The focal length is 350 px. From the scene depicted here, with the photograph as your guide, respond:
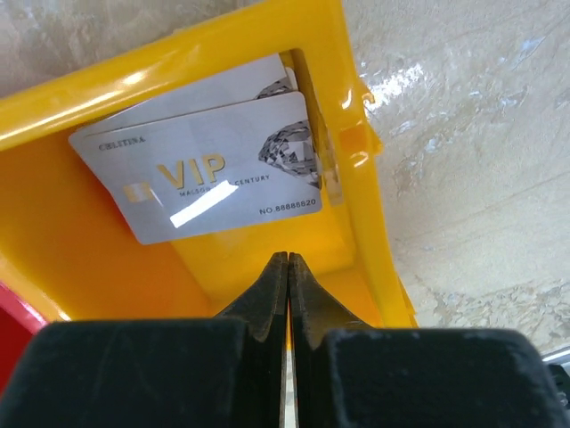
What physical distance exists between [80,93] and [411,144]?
0.473 feet

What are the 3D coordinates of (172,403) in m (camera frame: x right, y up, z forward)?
(-0.010, -0.015, 0.029)

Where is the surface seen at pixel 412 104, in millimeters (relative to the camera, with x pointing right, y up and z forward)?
(56, 53, 163)

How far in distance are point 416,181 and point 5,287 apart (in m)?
0.180

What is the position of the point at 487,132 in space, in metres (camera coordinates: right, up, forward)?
(0.097, 0.043, 0.172)

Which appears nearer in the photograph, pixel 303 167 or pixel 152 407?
pixel 152 407

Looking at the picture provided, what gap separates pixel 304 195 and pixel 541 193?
5.61 inches

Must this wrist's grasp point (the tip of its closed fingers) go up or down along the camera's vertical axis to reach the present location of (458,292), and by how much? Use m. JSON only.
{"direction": "down", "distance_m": 0.033}

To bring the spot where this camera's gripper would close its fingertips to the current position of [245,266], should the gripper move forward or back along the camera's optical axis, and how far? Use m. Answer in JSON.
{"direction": "forward", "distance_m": 0.064}

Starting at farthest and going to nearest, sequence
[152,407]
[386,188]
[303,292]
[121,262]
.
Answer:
[386,188] > [121,262] > [303,292] > [152,407]

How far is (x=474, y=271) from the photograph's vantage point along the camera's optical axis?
230 millimetres

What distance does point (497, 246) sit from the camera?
21.8cm

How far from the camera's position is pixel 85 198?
13.8 cm

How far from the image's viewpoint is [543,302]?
0.253 metres

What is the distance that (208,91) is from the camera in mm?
124

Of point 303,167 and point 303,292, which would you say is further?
point 303,167

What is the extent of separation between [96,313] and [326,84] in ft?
0.376

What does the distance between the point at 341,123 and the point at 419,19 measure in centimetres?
9.1

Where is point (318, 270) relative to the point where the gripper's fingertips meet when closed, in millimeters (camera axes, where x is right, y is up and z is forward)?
(18, -14, 70)

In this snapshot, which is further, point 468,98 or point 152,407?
point 468,98

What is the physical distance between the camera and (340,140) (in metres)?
0.088

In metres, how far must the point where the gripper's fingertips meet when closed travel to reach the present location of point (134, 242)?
0.073

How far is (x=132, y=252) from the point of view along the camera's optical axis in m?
0.158

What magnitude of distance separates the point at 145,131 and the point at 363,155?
3.35 inches

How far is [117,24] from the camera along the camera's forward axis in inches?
5.45

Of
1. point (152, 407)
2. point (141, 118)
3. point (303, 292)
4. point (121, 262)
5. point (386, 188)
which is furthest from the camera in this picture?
point (386, 188)

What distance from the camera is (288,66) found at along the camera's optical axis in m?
0.122
